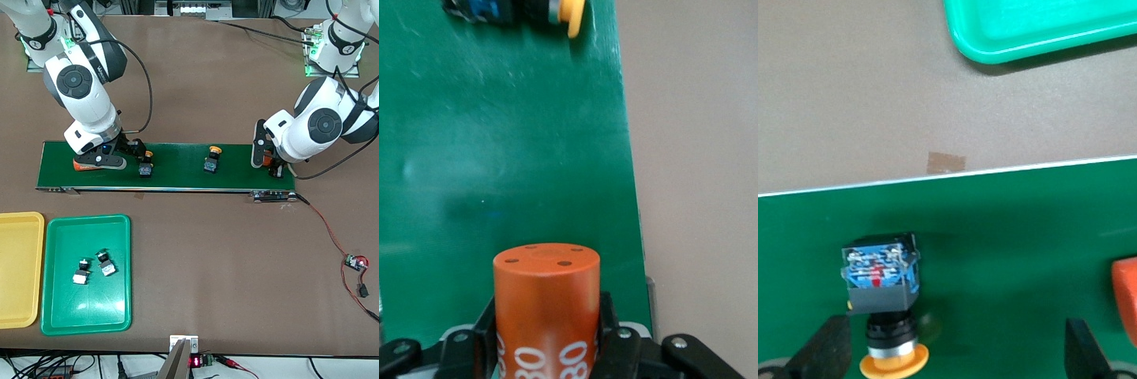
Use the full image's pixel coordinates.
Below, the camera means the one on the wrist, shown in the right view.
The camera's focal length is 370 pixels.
In the wrist camera view, aligning the jaws with the yellow-capped black push-button at pixel (883, 292) takes a move of 4.0 cm to the left and 0.8 cm up.
In camera coordinates, the yellow-capped black push-button at pixel (883, 292) has a depth of 18.5 cm.
